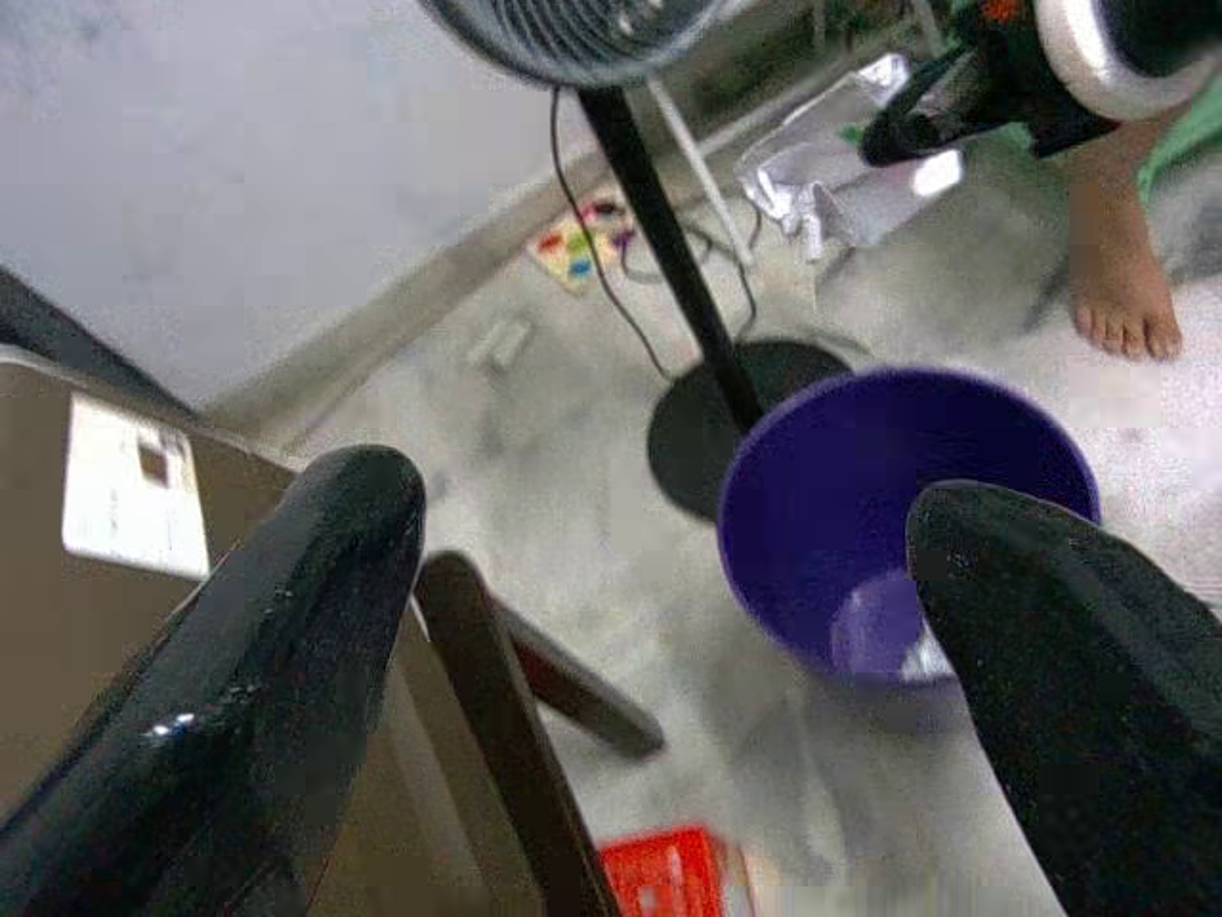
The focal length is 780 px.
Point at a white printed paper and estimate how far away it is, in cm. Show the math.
Position in the image: (134, 514)
Edges: (65, 480), (196, 491)
Apparent span = √((196 − 65)² + (491 − 480)²) = 131 px
True span ≈ 4.8 cm
Distance from the camera = focal length × true span ÷ apparent span = 780 × 4.8 ÷ 131 = 28.6 cm
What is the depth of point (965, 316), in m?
0.997
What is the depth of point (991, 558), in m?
0.083
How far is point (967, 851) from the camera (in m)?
0.708
